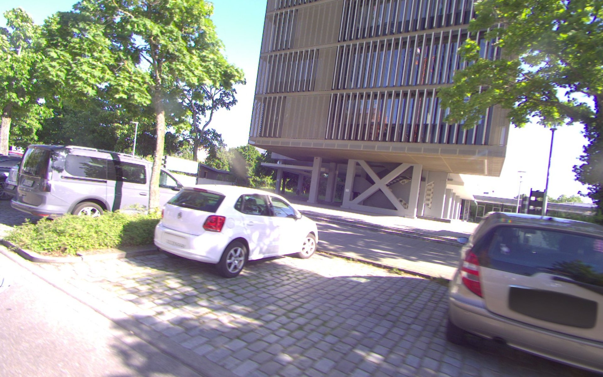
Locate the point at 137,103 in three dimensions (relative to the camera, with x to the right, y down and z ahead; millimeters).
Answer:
(-2980, -1618, 5578)

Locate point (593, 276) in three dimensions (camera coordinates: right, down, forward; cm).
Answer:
(268, 71, 286)

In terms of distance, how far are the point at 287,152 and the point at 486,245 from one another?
2729 centimetres

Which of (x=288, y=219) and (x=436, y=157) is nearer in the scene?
(x=288, y=219)

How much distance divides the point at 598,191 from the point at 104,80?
1395 cm

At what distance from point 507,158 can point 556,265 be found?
18.3 metres

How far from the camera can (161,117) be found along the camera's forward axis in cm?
689

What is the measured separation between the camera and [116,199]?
7447mm

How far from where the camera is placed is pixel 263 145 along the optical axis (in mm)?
27575

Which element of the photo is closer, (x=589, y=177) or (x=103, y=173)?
(x=103, y=173)

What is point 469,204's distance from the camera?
46909 millimetres

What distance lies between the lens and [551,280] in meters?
2.96

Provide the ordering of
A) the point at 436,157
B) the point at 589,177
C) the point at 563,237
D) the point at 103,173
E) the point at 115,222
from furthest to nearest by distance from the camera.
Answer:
the point at 436,157 → the point at 589,177 → the point at 103,173 → the point at 115,222 → the point at 563,237

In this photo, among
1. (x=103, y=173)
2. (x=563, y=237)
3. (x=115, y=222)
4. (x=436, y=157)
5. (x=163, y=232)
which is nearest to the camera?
(x=563, y=237)

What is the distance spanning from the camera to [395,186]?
3042 centimetres

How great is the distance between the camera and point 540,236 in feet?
10.3

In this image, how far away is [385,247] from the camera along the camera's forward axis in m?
9.81

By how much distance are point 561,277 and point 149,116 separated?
352 inches

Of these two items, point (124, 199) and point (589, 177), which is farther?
point (589, 177)

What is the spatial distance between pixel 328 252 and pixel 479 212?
46049mm

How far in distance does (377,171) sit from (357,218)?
50.2ft

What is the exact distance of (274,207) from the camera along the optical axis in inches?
241

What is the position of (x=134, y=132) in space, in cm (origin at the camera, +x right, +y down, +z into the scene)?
(-1465, -541, 2693)
